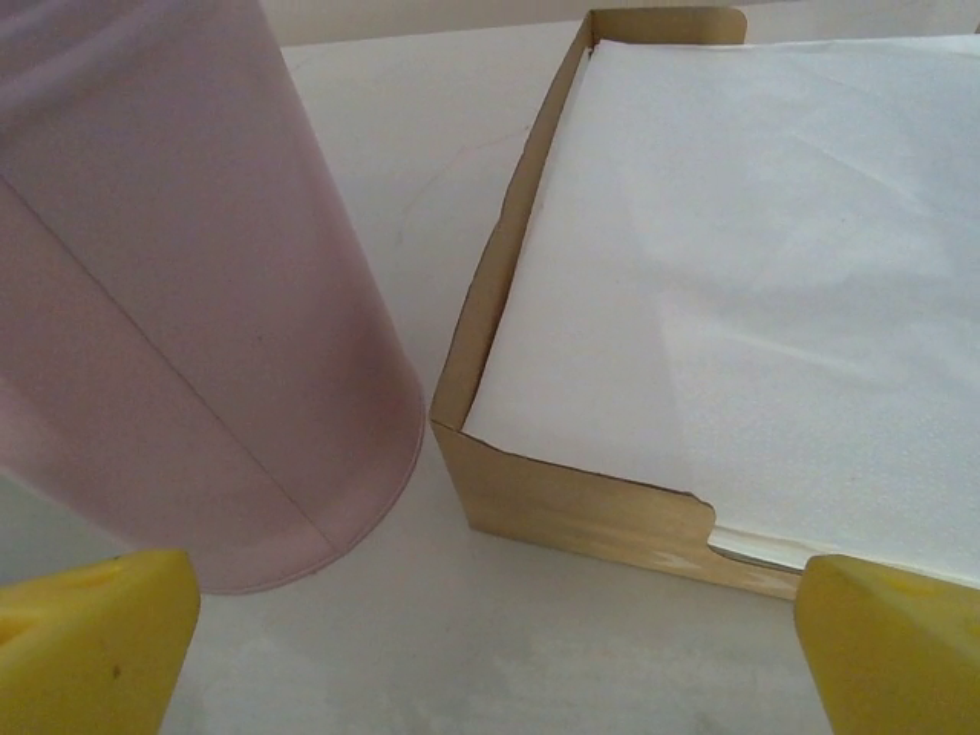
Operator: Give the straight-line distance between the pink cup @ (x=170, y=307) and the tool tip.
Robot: 6.9 cm
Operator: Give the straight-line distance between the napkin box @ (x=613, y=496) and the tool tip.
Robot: 4.0 cm
